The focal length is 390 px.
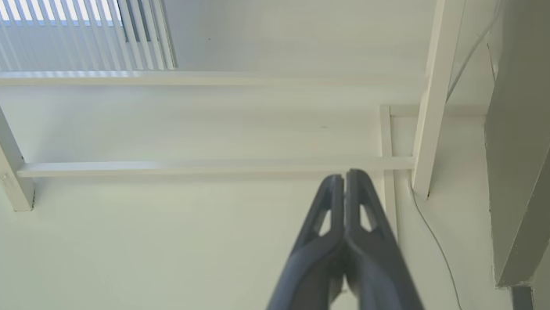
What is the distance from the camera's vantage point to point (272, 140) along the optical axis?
2.903 feet

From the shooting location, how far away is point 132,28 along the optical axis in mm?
771

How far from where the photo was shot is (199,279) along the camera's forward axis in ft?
2.800

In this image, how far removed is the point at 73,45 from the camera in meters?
0.807

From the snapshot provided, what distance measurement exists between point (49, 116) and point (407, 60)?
842 millimetres

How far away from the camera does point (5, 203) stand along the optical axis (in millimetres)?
936

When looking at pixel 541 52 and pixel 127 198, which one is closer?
pixel 541 52

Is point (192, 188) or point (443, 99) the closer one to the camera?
point (443, 99)

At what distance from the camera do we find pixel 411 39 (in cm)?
84.6

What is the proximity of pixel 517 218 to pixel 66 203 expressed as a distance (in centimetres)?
94.9

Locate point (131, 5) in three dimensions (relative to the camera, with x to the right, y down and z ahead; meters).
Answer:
(-0.269, -0.283, 0.740)

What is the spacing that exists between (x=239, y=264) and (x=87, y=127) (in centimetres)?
46.6

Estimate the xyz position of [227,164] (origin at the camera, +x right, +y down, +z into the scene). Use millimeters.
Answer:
(-102, 18, 872)

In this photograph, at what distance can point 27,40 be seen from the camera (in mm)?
812

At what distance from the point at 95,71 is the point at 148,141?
18.2 centimetres

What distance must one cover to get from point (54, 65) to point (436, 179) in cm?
84.3

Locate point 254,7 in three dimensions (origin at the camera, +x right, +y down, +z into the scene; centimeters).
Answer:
(-4.7, -33.0, 84.5)

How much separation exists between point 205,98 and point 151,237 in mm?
323

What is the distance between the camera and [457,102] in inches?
32.54

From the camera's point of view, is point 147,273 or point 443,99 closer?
point 443,99

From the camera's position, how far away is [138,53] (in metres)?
0.804
